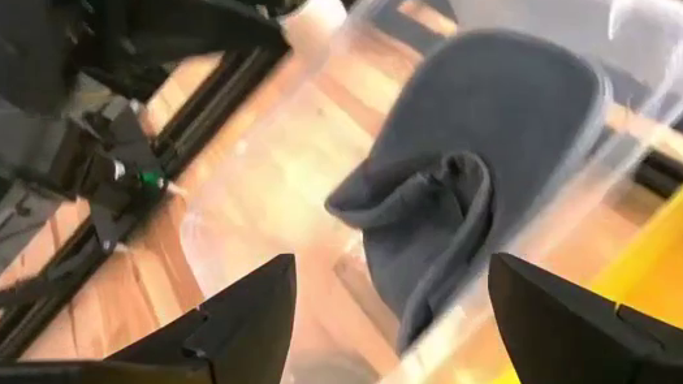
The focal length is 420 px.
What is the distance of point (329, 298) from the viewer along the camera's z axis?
375 mm

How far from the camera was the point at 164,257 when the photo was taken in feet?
1.691

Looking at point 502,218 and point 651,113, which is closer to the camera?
point 651,113

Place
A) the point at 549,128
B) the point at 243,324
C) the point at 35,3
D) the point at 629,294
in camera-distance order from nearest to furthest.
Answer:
the point at 243,324 < the point at 35,3 < the point at 549,128 < the point at 629,294

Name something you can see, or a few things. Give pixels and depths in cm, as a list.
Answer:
- hat (496, 132): 25.2 cm

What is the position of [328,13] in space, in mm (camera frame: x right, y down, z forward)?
(-13, -190, 452)

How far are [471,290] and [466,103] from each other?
0.482ft

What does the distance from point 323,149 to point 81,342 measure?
15.72 inches

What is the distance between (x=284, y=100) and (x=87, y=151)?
23.8 cm

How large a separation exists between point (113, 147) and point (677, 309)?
0.635 meters

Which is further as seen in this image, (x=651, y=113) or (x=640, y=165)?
(x=640, y=165)

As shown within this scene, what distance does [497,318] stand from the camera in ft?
0.322

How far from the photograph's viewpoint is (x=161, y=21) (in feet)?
0.633

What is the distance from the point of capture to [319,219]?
41.5 cm

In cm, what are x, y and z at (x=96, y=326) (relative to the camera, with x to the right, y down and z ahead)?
(-30.6, 16.8, 53.4)

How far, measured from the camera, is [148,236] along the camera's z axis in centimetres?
54.7

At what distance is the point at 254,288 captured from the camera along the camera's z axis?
84 millimetres

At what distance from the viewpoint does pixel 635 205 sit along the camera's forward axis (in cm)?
27.6
